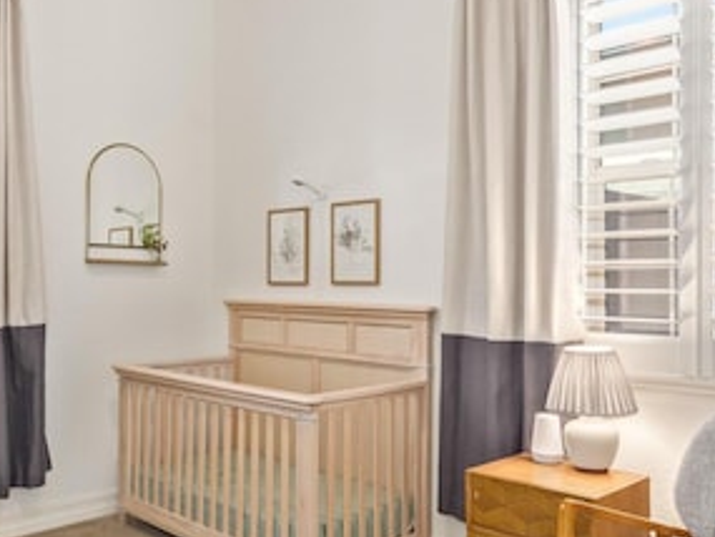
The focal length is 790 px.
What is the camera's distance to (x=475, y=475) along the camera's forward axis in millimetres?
2649

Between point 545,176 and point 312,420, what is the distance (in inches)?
46.7

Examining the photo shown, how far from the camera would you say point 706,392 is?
260cm

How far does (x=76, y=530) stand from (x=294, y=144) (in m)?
2.13

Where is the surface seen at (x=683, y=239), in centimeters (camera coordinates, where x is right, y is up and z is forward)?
(103, 9, 263)

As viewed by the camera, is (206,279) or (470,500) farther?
(206,279)

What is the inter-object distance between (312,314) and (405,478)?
0.90 m

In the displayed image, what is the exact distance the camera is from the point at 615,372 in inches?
100

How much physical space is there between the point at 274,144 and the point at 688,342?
7.26ft

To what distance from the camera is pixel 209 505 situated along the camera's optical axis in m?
3.16

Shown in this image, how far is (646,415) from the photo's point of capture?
9.00ft

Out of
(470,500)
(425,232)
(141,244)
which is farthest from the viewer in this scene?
(141,244)

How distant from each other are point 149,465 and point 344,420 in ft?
3.61

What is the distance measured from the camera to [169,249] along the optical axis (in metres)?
4.14

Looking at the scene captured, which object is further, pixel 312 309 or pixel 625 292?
pixel 312 309

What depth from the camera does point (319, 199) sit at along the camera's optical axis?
12.4 feet

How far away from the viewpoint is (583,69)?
288 cm

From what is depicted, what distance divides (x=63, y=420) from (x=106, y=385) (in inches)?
10.8

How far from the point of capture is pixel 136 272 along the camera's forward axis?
13.1 ft

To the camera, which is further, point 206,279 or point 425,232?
point 206,279

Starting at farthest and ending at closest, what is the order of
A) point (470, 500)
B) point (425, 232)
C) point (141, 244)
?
point (141, 244) > point (425, 232) > point (470, 500)

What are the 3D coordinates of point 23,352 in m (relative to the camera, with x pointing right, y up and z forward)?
(-1.47, -0.37, 3.33)

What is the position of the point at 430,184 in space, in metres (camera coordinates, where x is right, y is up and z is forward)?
(0.29, 0.35, 3.35)
